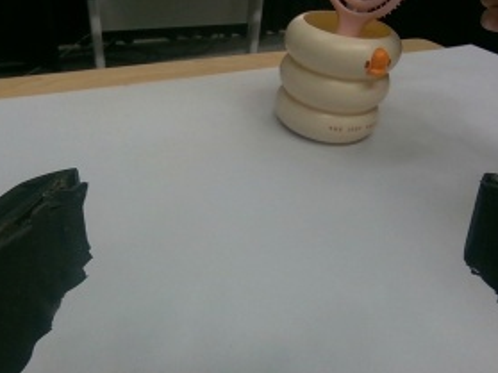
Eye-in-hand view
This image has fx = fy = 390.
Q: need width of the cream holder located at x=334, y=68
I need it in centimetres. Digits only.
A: 9.9
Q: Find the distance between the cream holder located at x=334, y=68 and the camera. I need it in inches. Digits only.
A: 12.5
